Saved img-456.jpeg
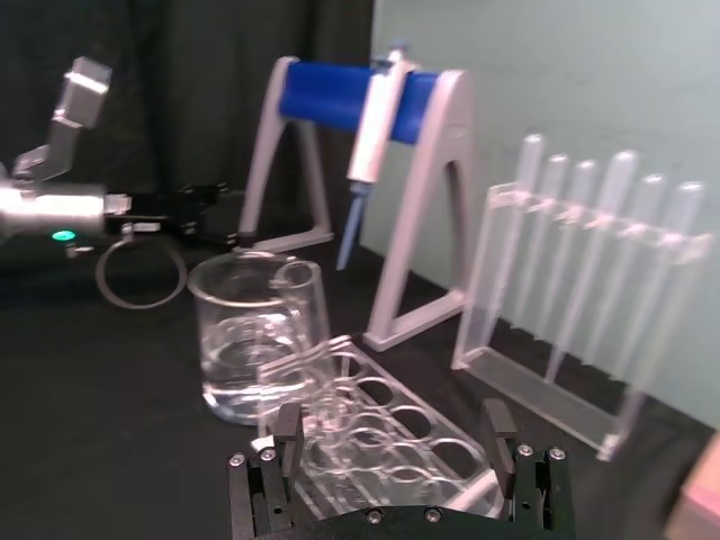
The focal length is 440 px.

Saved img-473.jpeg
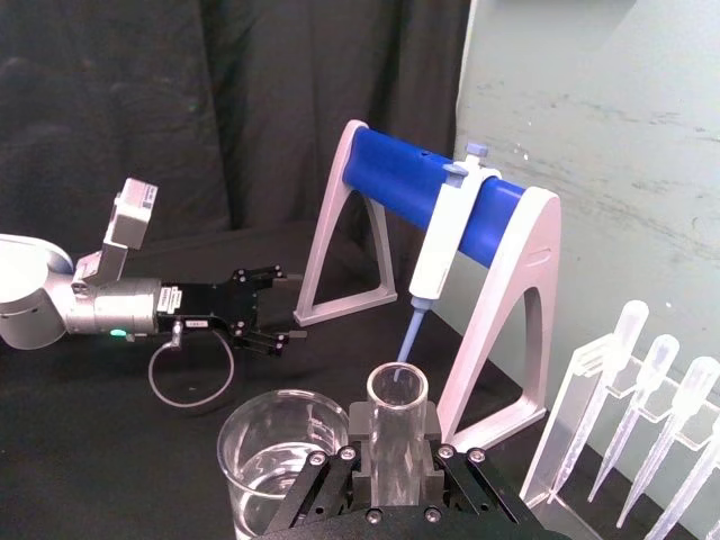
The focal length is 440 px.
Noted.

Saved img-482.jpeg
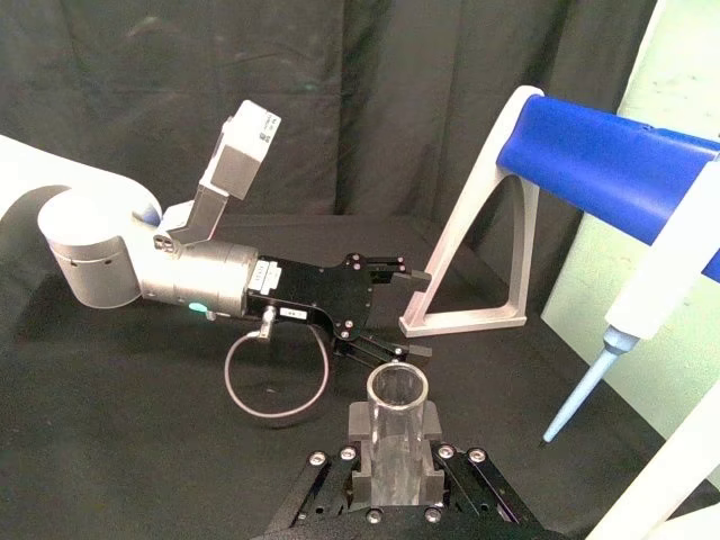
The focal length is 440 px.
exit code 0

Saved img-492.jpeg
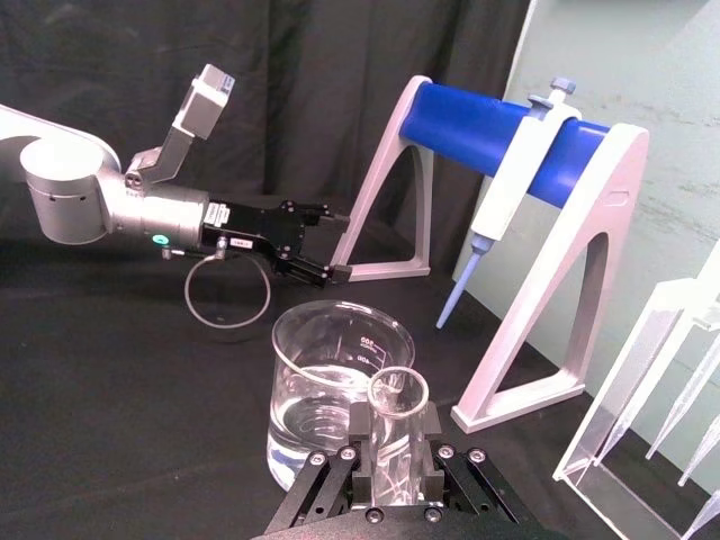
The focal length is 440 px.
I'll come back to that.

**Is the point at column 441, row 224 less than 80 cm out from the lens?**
no

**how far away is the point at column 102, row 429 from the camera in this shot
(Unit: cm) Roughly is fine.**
34 cm

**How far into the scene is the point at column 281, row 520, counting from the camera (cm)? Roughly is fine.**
11 cm

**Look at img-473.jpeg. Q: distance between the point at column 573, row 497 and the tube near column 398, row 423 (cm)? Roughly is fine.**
38 cm

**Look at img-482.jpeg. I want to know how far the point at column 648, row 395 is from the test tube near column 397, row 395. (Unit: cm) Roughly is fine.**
82 cm

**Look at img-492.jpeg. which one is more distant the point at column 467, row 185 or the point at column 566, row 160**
the point at column 467, row 185

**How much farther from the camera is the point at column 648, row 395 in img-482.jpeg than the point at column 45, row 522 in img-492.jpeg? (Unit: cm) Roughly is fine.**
49 cm

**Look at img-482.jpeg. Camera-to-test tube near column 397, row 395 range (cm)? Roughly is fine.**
14 cm

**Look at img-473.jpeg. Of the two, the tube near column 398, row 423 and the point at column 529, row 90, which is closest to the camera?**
the tube near column 398, row 423

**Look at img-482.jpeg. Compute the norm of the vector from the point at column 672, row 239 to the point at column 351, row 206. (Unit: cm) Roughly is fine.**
63 cm

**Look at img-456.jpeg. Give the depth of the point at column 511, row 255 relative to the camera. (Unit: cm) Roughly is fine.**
40 cm

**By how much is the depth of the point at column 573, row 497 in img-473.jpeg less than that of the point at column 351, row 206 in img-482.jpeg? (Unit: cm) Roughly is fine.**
42 cm

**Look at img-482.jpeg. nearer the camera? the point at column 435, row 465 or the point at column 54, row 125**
the point at column 435, row 465

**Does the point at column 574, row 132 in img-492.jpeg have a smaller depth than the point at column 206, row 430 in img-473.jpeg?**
yes

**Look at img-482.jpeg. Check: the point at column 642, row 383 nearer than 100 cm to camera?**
yes

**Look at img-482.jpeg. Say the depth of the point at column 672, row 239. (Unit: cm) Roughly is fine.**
24 cm

